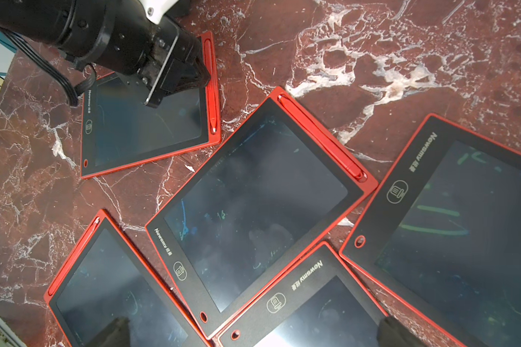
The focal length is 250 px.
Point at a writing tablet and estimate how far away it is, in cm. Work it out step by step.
Position in the image: (281, 182)
Opposite edges: (173, 279), (330, 134)
Size in the image = √((330 − 173)² + (279 − 134)²) = 214 px
Real size ≈ 22.3 cm
Distance = focal length × real size ÷ size in the image = 250 × 22.3 ÷ 214 = 26.1 cm
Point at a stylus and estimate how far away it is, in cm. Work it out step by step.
Position in the image: (293, 109)
Opposite edges: (278, 95), (362, 178)
Size in the image = √((362 − 278)² + (178 − 95)²) = 118 px
Real size ≈ 11.9 cm
Distance = focal length × real size ÷ size in the image = 250 × 11.9 ÷ 118 = 25.2 cm
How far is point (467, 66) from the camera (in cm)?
22.2
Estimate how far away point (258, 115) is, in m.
0.28
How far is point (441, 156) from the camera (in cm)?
21.4
